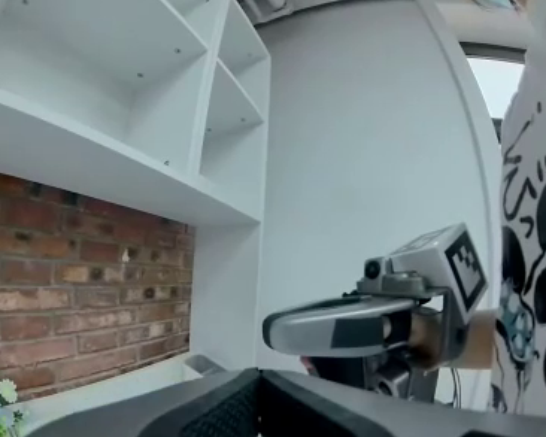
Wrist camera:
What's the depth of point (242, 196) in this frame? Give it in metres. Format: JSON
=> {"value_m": 0.672}
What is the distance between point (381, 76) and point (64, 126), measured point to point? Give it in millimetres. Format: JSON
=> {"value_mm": 1237}
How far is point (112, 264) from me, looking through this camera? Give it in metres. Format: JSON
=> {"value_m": 0.502}
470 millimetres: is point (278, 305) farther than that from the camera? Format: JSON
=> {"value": true}
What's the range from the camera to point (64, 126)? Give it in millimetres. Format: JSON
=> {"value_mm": 188}
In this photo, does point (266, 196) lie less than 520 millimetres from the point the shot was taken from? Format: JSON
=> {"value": false}
